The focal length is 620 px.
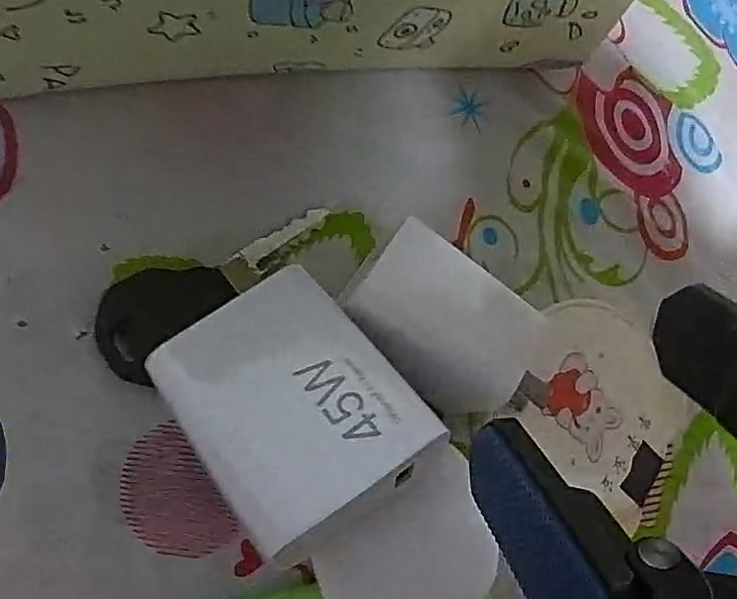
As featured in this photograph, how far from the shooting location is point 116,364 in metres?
0.15

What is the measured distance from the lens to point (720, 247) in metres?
0.22

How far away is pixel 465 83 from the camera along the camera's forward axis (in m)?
0.20

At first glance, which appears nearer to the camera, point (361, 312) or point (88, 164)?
point (361, 312)

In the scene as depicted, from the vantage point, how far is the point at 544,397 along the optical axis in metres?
0.18

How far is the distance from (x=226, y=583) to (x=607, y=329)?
136 mm

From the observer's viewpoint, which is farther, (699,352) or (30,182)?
(30,182)

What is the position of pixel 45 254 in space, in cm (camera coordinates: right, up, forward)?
(-8.9, 1.2, 15.4)

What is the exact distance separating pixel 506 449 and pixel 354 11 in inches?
4.42

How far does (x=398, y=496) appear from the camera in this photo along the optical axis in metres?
0.15

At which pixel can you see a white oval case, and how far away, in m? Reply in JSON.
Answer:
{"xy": [414, 568], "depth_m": 0.143}

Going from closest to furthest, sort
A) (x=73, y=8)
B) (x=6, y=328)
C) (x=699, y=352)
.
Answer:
1. (x=699, y=352)
2. (x=73, y=8)
3. (x=6, y=328)

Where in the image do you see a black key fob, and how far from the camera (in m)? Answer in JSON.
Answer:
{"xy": [142, 322], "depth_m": 0.156}

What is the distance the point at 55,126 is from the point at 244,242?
0.221 feet

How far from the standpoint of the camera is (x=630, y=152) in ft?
0.72

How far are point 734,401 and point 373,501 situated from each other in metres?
0.08

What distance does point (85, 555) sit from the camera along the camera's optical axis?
5.65 inches

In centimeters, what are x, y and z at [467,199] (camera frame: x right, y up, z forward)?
(3.2, 3.1, 19.4)

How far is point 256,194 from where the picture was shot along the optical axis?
17.5 cm
